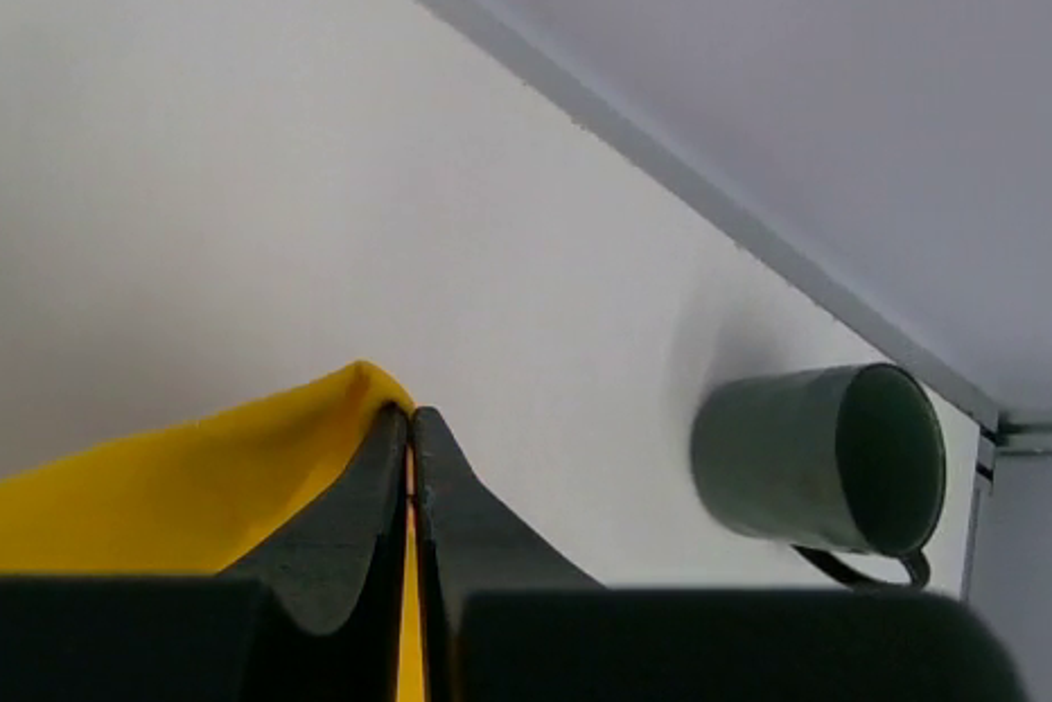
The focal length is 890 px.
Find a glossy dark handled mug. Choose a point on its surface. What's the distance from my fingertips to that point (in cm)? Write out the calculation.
Where the fingertips would meet: pixel (404, 417), depth ≈ 14.9 cm
Glossy dark handled mug: pixel (820, 463), depth ≈ 39.6 cm
Forward = object depth - fingertip depth = 39.6 - 14.9 = 24.7 cm
Right of the fingertips ≈ 18.3 cm
Down from the fingertips ≈ 5.1 cm
Distance = sqrt(forward^2 + right^2 + down^2) = sqrt(24.7^2 + 18.3^2 + 5.1^2) = 31.2 cm
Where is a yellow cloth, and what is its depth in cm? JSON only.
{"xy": [183, 497], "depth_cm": 16.9}
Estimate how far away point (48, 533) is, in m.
0.174
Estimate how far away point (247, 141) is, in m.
0.348
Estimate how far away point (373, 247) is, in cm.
37.2
